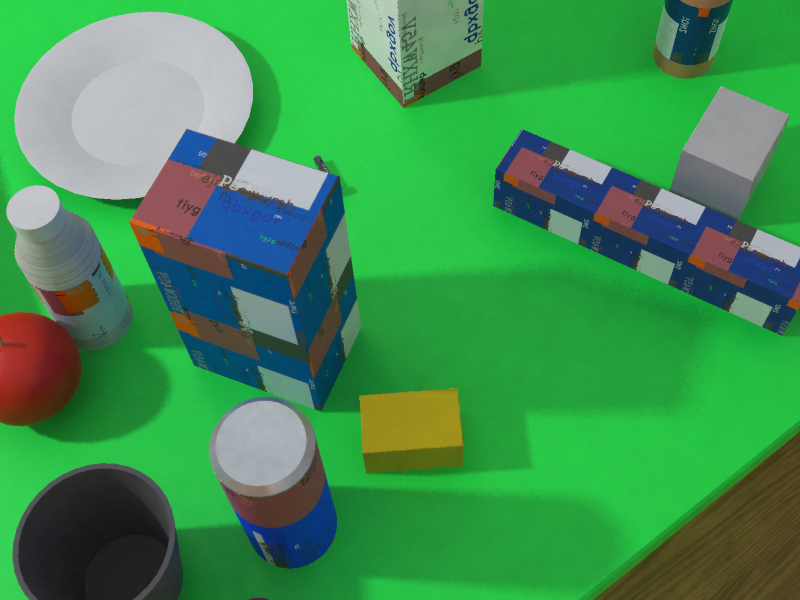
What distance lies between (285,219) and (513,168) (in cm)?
21.6

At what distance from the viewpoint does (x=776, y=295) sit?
680 millimetres

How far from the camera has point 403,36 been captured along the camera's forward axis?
750 mm

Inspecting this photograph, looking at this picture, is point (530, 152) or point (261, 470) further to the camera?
point (530, 152)

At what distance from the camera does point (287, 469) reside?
53.7 cm

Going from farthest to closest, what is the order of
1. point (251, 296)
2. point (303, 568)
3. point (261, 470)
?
point (303, 568), point (251, 296), point (261, 470)

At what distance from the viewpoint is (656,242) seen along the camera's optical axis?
0.701 metres

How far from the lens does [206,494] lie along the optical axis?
673 millimetres

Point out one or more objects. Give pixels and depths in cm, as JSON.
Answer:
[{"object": "bottle", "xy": [68, 269], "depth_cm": 64.4}, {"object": "can", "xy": [275, 480], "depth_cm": 53.4}]

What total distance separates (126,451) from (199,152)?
0.210 metres

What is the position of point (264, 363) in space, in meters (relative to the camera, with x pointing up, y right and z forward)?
(-0.038, -0.081, 0.663)

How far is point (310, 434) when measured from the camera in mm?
548

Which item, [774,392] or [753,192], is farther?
[753,192]

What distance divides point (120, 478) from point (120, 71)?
1.184 feet

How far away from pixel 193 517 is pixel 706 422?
320 mm

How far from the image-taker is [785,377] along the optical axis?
2.288 ft

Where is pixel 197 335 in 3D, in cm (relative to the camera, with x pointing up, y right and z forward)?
(-2.1, -12.2, 66.7)

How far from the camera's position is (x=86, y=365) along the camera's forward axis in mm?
719
